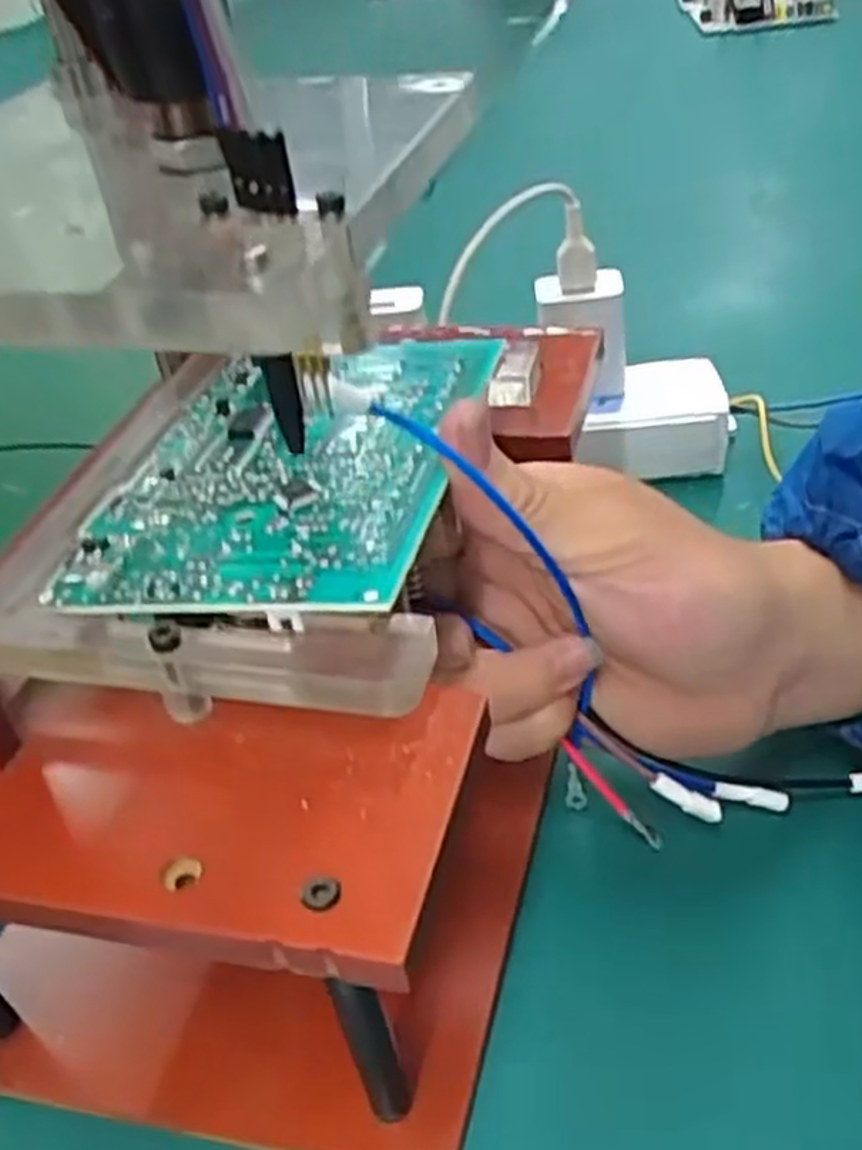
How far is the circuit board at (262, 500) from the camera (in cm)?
26.3
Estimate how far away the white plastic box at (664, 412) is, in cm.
45.1
